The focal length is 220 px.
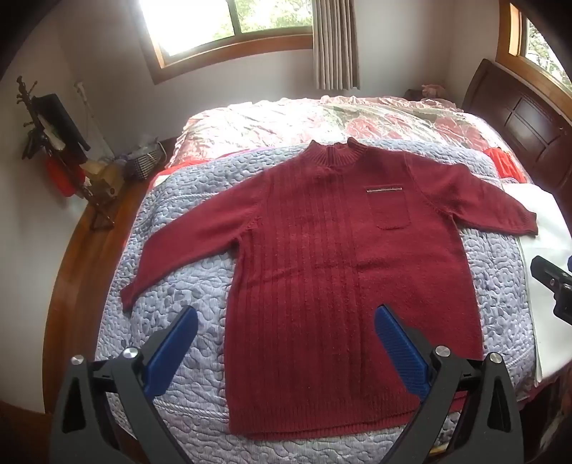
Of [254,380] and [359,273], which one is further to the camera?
[359,273]

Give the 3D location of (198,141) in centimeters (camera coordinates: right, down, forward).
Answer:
(-47.7, -56.0, 105.1)

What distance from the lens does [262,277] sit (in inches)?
15.47

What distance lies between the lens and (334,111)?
106.0 centimetres

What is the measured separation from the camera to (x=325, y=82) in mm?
1353

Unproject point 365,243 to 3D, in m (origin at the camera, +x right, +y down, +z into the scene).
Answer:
(0.152, 0.002, 0.394)

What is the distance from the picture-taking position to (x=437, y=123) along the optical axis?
887mm

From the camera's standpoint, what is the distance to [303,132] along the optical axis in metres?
0.987

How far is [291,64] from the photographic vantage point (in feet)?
4.368

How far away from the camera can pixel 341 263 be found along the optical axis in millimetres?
384

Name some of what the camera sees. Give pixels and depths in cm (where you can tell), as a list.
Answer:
- grey-blue quilt (169, 203): 51.7 cm
- chest pocket (389, 210): 42.2 cm
- pink floral cover (322, 117): 104.2 cm
- coat stand (39, 126)
- dark red knitted sweater (340, 271): 37.7 cm

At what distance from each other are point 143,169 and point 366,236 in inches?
87.92

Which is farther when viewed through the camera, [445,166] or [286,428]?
[445,166]

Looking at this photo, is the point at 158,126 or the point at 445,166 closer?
the point at 445,166

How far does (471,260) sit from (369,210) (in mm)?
259

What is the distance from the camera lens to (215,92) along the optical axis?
1.538 metres

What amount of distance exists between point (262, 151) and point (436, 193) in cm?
46.1

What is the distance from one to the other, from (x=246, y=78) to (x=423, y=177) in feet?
5.682
